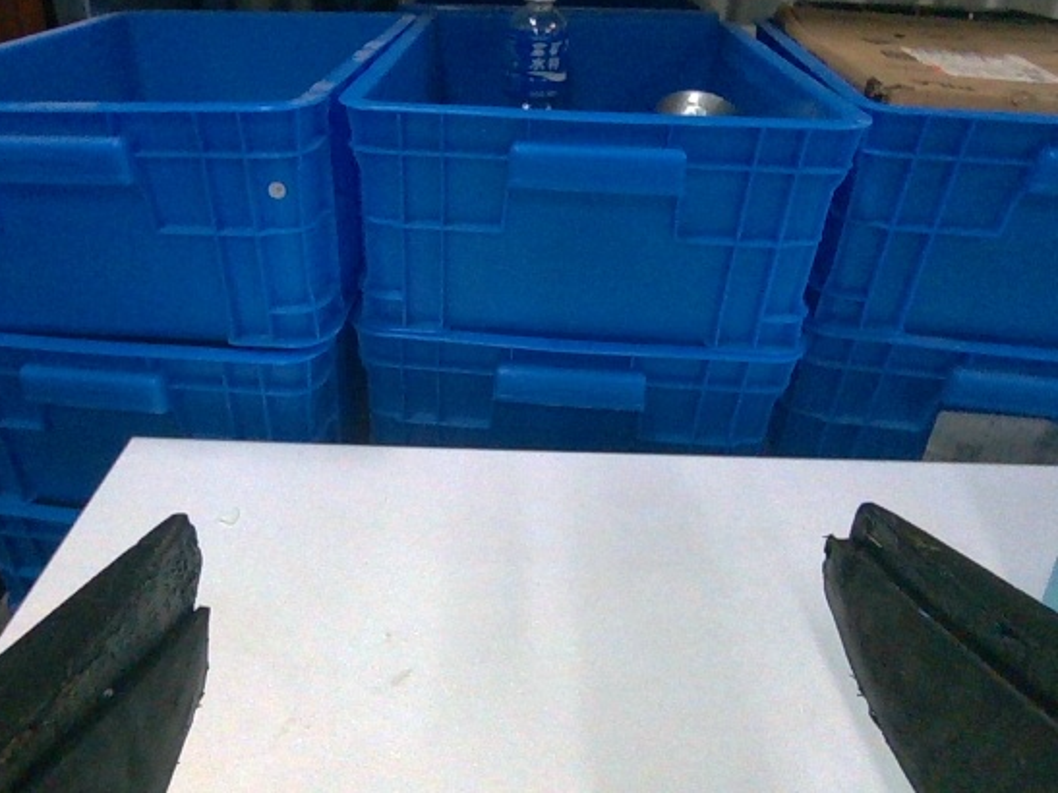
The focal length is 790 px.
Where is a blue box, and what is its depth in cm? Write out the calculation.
Position in the image: (604, 221)
Edges: (361, 164), (836, 185)
Apparent size = sqrt((836 - 361)^2 + (185 - 164)^2) = 475 px
True size: about 29.1 cm
Depth = focal length * true size / apparent size = 790 * 29.1 / 475 = 48.4 cm
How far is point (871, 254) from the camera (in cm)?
53.0
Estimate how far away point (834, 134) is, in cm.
45.4
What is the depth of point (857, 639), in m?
0.103
